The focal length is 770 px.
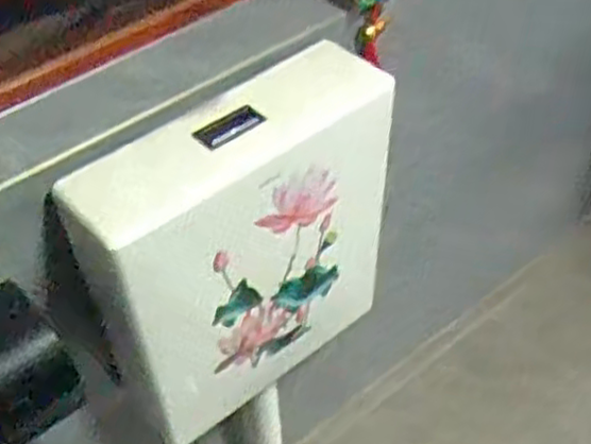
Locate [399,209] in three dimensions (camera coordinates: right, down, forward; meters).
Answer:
(0.202, -0.024, 1.528)

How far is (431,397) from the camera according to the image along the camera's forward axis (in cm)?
159.0

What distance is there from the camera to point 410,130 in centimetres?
139.3

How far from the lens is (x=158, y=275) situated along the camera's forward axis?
0.787m

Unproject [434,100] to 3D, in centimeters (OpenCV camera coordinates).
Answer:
(23.7, -20.9, 134.9)

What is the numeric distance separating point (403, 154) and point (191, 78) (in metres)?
0.590

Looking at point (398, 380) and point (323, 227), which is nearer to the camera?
point (323, 227)

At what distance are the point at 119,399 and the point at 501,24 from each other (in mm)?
833

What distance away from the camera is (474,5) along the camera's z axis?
3.900ft

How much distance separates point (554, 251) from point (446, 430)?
453 mm

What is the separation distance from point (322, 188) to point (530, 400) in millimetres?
844

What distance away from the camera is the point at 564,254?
1680 mm

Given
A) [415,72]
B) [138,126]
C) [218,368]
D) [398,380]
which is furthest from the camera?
[398,380]

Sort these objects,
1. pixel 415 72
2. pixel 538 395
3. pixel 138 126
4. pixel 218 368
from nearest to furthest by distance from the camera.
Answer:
pixel 138 126 → pixel 218 368 → pixel 415 72 → pixel 538 395

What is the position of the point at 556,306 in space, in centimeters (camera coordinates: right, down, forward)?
(55.2, 17.9, 167.6)

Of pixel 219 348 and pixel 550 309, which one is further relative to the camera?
pixel 550 309

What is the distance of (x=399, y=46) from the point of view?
1.120 metres

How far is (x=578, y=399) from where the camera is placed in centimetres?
147.5

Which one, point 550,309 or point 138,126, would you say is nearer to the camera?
point 138,126

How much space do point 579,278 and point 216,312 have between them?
1.067m

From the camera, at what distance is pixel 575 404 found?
1.465 m

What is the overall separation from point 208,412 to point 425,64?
0.643m

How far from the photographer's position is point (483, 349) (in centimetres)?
165.3
